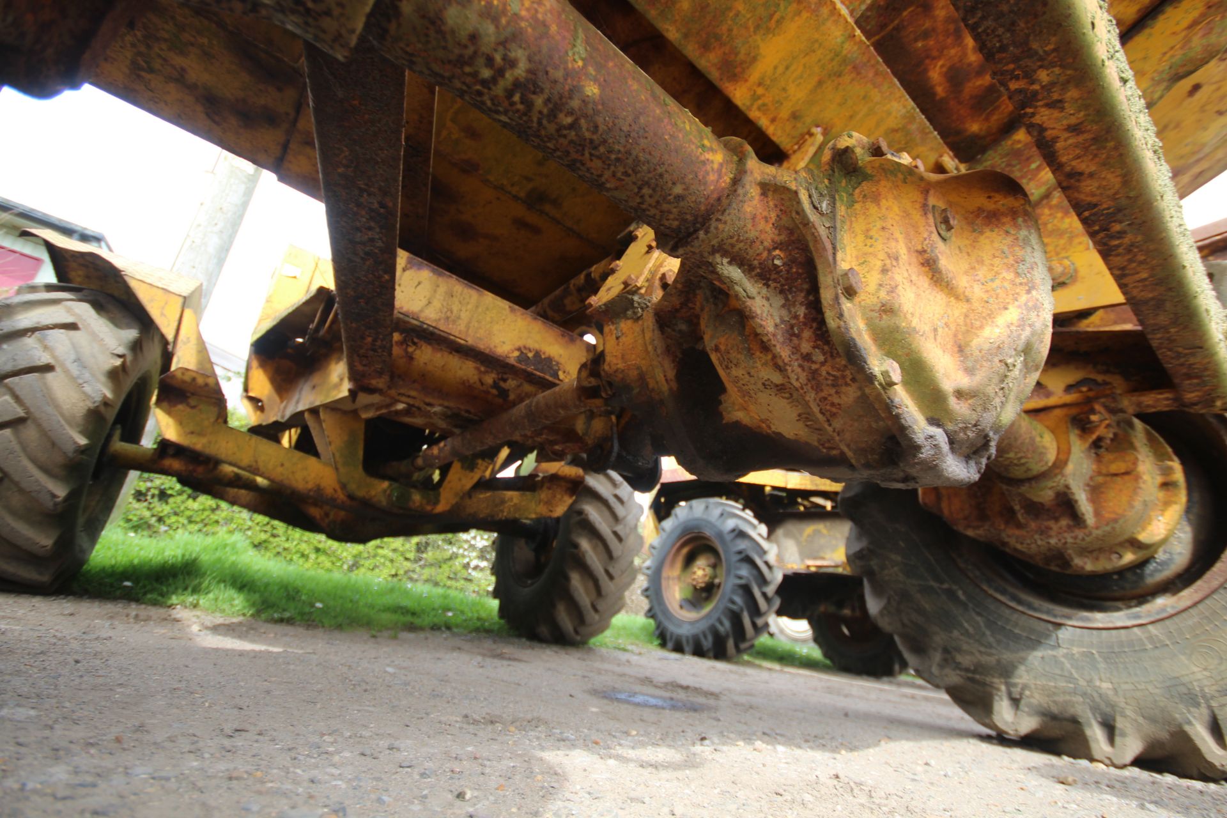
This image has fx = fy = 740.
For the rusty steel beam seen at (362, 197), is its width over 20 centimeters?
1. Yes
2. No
2.
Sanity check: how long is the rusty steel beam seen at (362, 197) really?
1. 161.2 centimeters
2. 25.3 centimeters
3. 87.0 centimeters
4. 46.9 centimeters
4.
